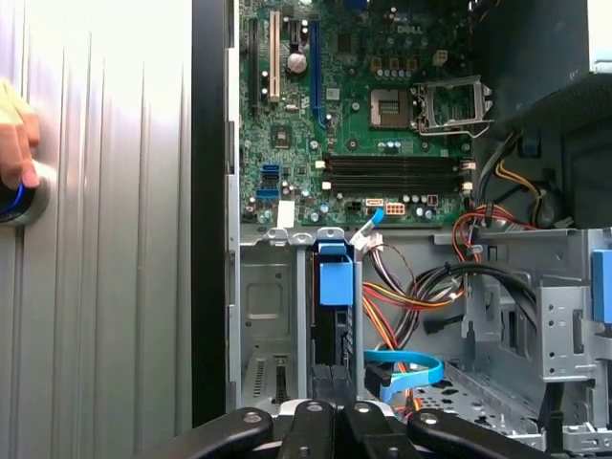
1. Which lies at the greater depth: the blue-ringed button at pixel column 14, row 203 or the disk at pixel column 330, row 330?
blue-ringed button
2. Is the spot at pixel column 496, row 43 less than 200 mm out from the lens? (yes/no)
No.
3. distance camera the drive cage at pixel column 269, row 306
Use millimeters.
385
